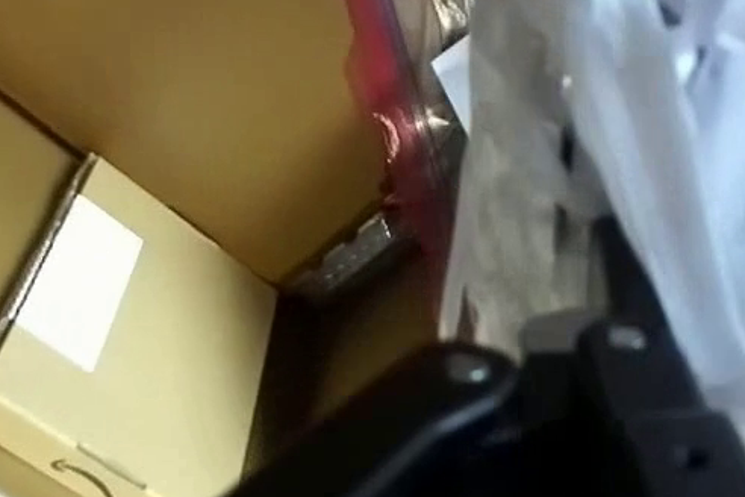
the box located at 111,384 est. width ... 16.4 cm
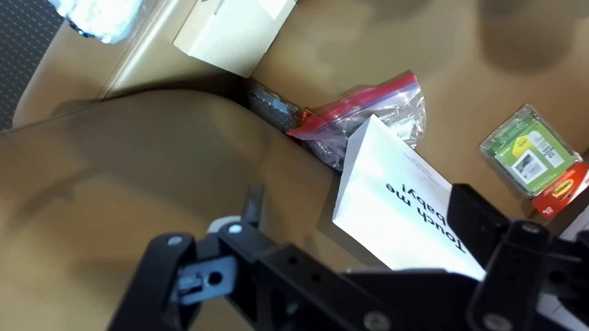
the green package est. width ... 12.1 cm
